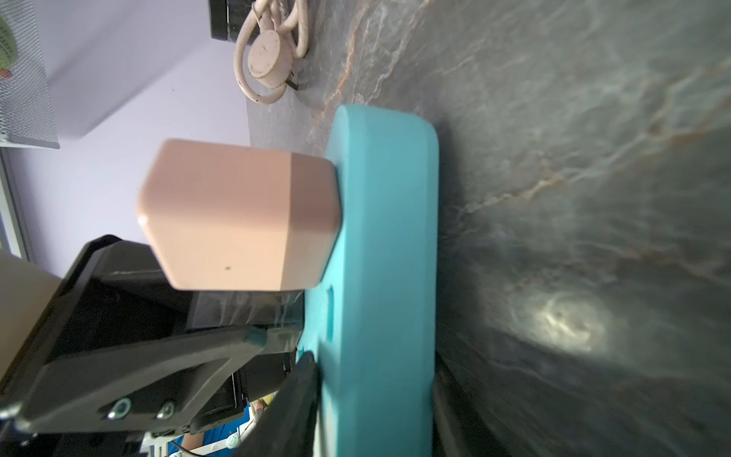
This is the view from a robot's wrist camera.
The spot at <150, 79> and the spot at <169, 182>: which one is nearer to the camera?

The spot at <169, 182>.

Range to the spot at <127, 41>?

472 mm.

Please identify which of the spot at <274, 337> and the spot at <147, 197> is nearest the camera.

The spot at <147, 197>.

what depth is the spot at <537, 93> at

64 mm.

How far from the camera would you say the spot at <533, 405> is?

73 mm.

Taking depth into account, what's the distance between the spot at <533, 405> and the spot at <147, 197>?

115 mm.

